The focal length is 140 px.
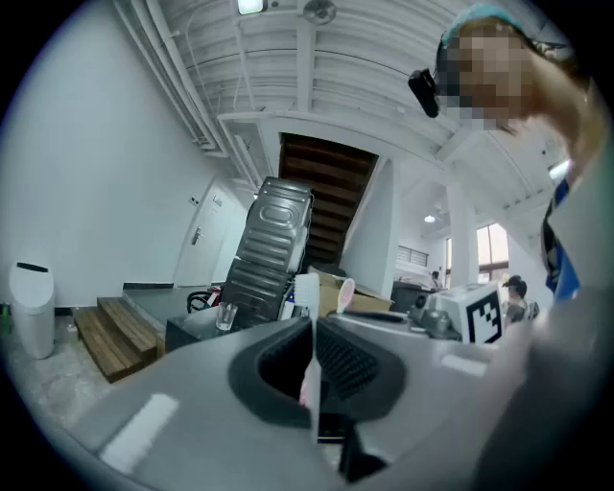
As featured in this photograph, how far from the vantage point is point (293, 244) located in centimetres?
119.3

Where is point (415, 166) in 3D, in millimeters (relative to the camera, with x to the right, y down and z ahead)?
(1230, -917, 1327)

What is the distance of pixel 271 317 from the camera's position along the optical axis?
106.5cm

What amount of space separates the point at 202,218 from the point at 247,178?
3.650 feet

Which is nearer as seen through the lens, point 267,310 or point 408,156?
point 267,310

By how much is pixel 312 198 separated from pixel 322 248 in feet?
5.07

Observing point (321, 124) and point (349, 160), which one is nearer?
point (321, 124)

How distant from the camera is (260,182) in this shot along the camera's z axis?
259.5 centimetres

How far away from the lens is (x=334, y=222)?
93.30 inches

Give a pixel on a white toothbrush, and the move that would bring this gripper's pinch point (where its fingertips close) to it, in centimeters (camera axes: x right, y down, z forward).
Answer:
(307, 300), offset (-0.9, -1.2, -0.5)

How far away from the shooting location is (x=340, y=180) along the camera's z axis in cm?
188.5

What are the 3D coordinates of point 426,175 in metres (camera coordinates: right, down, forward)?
(1.428, -0.851, 1.382)

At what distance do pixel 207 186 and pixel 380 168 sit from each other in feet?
9.15

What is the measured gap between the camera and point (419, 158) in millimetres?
1206

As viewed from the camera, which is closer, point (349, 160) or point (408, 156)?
point (408, 156)

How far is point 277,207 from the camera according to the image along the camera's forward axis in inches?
49.15

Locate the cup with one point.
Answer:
(225, 317)

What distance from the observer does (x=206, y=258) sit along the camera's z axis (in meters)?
2.61

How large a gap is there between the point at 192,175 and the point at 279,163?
4.656 feet
